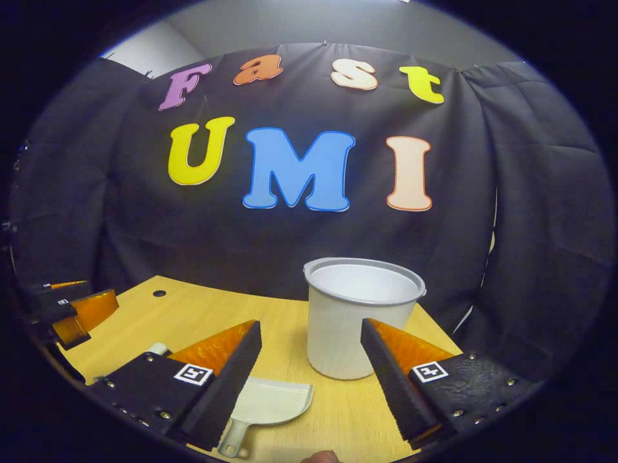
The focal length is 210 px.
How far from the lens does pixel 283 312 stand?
0.615 metres

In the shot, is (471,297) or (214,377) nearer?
(214,377)

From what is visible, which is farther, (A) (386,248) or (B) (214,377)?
(A) (386,248)

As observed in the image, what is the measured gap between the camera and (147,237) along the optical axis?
67.6cm

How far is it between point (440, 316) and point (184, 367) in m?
0.969

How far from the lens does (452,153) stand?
593 millimetres

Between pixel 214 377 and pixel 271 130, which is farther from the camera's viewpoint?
pixel 271 130

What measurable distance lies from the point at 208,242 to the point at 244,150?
38.2cm

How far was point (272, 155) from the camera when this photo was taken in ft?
2.047

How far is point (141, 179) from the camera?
63.3cm

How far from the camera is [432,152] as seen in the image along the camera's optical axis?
0.600 m

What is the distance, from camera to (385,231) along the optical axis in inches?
25.64

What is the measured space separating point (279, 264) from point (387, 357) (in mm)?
609

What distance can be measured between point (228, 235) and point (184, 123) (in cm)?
56.1

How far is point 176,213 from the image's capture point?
66.2 centimetres

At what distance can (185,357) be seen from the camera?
0.084 metres

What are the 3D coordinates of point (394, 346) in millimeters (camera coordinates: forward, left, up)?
(105, -55, -84)

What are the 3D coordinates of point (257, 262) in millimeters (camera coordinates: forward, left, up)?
(684, 178, -121)

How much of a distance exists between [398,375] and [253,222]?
2.107 ft

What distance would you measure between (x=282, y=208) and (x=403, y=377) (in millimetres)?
621

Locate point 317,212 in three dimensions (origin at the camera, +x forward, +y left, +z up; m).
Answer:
(0.653, -0.028, 0.069)
